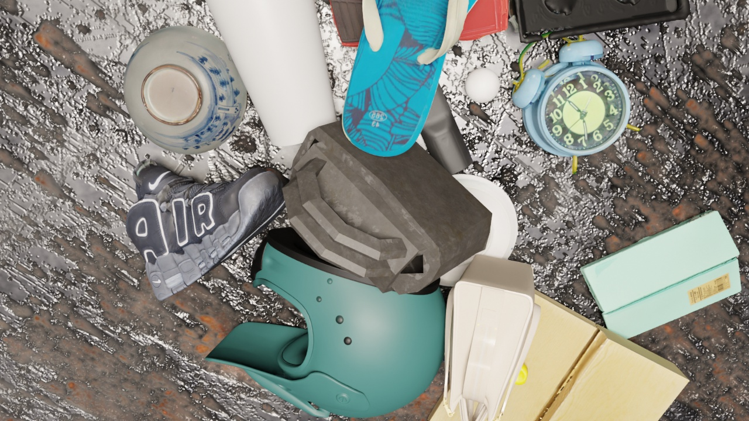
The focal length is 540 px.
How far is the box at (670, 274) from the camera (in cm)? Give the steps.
Edges: (597, 304), (736, 246)
Physical size ≈ 20.1 cm
Apparent size = √((736 - 597)² + (304 - 246)²) = 151 px
Distance from the camera = focal length × physical size / apparent size = 540 × 20.1 / 151 = 71.9 cm
